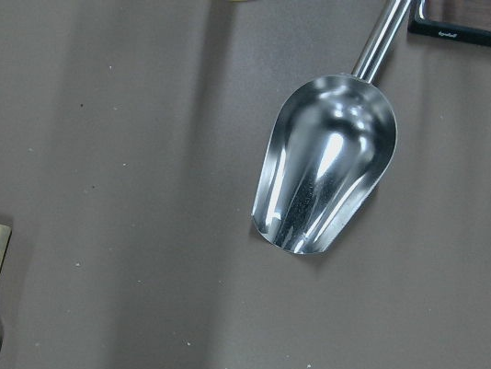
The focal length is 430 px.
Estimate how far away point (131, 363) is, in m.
0.36
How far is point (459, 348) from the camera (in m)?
0.36
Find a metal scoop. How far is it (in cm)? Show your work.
Position in the image: (332, 143)
Endpoints: (292, 252), (376, 23)
Apparent size = √((376 − 292)² + (252 − 23)²) = 244 px
True size ≈ 19.8 cm
Distance = focal length × true size ÷ apparent size = 430 × 19.8 ÷ 244 = 34.9 cm
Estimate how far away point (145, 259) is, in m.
0.37
